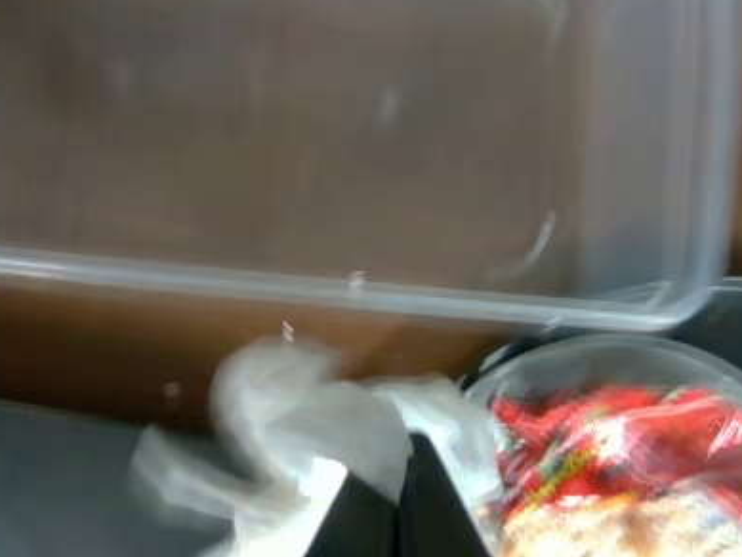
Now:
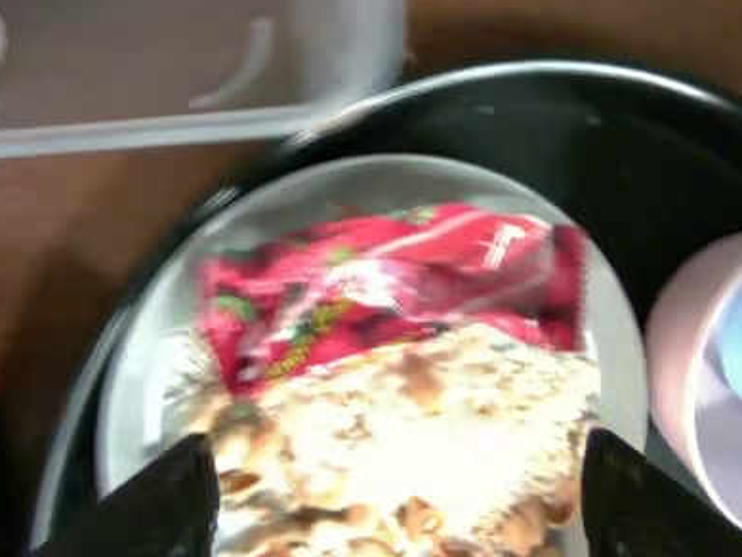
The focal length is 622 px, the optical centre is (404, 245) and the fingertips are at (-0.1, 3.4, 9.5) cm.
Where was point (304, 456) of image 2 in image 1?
out of view
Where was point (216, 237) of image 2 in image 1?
[502, 379]
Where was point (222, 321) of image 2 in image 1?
[495, 447]
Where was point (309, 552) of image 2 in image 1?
out of view
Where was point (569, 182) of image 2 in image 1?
out of view
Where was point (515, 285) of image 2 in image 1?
[738, 468]
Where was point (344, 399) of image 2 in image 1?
[575, 536]
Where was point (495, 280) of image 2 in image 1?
[721, 460]
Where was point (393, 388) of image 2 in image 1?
[615, 536]
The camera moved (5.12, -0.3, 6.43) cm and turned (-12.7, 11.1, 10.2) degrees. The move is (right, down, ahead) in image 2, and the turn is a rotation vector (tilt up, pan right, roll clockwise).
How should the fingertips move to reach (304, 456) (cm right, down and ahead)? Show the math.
Match in image 1: out of view, so can't triangulate
Depth by eye ≈ 20.2 cm
Right of the camera = (x - centre x) * depth / focal length = (304 - 404) * 20.2 / 622 = -3.2 cm
Down from the camera = (y - centre y) * depth / focal length = (456 - 245) * 20.2 / 622 = 6.9 cm
Offset = (right, down, depth) - fingertips = (-3.2, 6.9, 20.2) - (-0.1, 3.4, 9.5) = (-3.1, 3.5, 10.7) cm
Would closing now pinch that exact spot? no
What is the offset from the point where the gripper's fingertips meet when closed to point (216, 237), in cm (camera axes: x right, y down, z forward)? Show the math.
Match in image 1: (502, 379)
Lens distortion: small
Without the rotation = (502, 379) rotated by (12.7, -11.1, -10.2) degrees = (389, 230)
Shift in x = 389 - 216 = 173 px
Pixels from centre = 389 - 404 = -15 px
Depth = (focal length * move right - pixels from centre * move ahead) / shift = (622 * 5.12 - (-15) * 6.43) / 173 = (3184.64 - (-96.45)) / 173 = 3281.09 / 173 = 19.0 cm
Right of the camera = (x - centre x) * depth / focal length = (216 - 404) * 19.0 / 622 = -5.7 cm
Down from the camera = (y - centre y) * depth / focal length = (237 - 245) * 19.0 / 622 = -0.2 cm
Offset = (right, down, depth) - fingertips = (-5.7, -0.2, 19.0) - (-0.1, 3.4, 9.5) = (-5.6, -3.6, 9.5) cm
Would closing now pinch that exact spot? no
